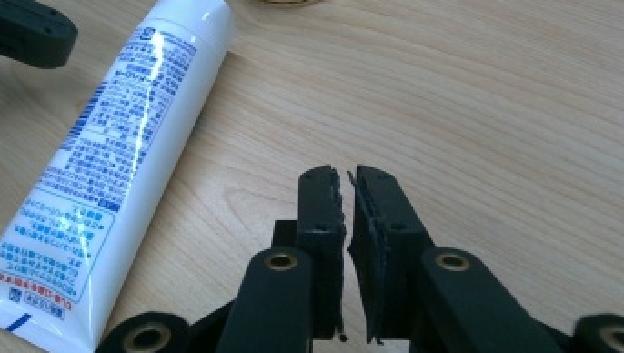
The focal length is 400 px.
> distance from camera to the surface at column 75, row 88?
About 20.1 centimetres
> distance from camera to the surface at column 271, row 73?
About 19.7 centimetres
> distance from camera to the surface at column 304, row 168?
About 16.7 centimetres
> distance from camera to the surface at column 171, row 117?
About 15.5 centimetres
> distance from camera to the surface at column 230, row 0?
About 22.8 centimetres
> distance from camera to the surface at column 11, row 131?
About 18.9 centimetres
